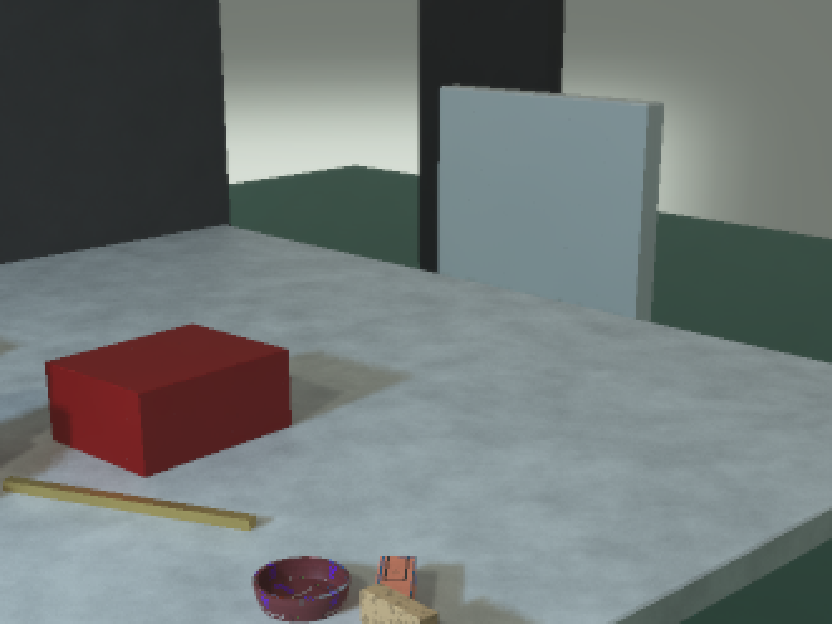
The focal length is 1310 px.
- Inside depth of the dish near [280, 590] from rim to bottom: 13 mm
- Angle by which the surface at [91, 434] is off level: 90 deg
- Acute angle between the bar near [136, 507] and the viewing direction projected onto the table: 70 deg
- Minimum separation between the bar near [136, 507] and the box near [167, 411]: 52 mm
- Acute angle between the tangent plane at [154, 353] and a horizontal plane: 0 deg
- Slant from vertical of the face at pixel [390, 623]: 0 deg
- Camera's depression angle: 15 deg
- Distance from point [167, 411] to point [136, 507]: 101 mm
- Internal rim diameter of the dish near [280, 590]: 57 mm
